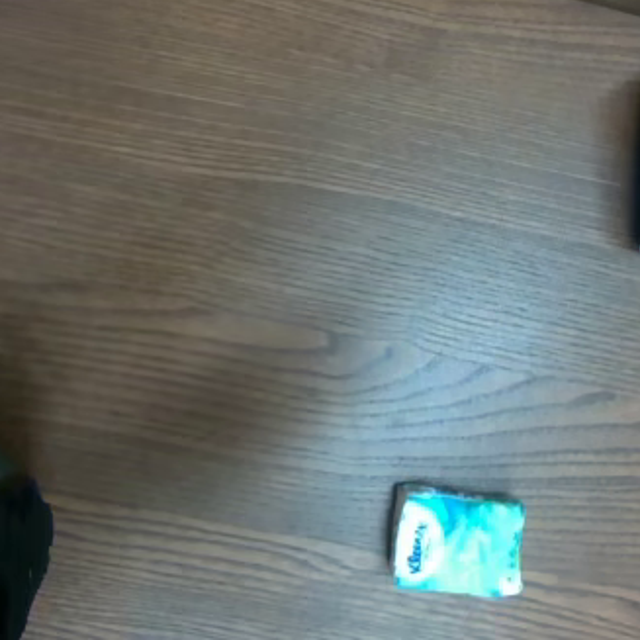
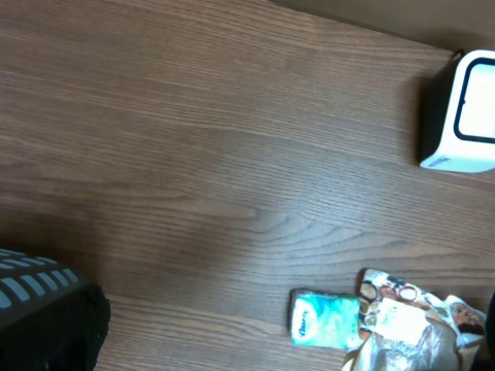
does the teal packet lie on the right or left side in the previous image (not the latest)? right
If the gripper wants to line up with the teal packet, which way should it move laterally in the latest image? right
